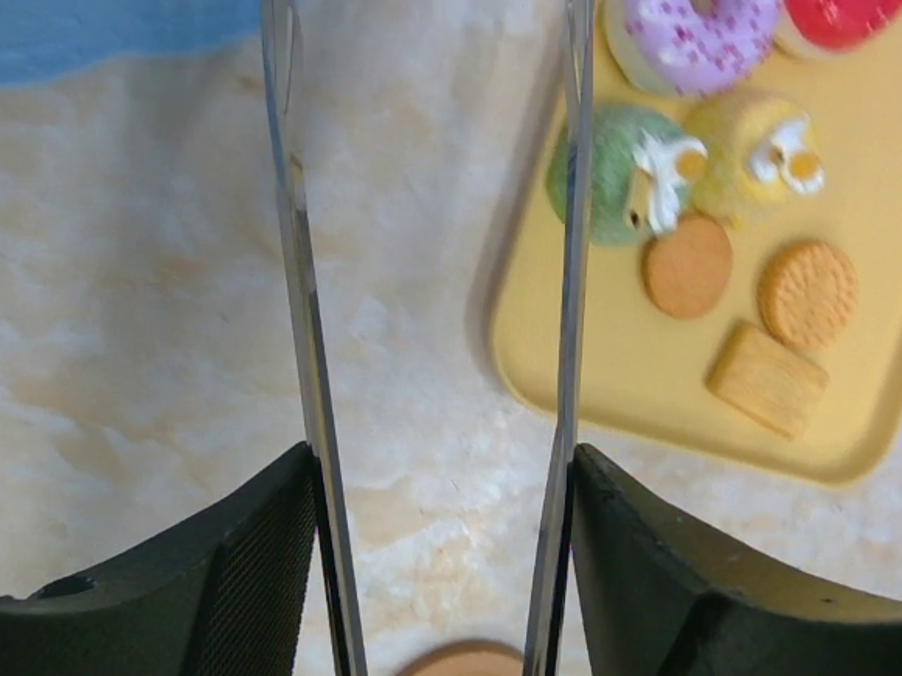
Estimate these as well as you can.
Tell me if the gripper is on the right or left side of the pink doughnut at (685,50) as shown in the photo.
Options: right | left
left
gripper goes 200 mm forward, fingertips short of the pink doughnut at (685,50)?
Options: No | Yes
No
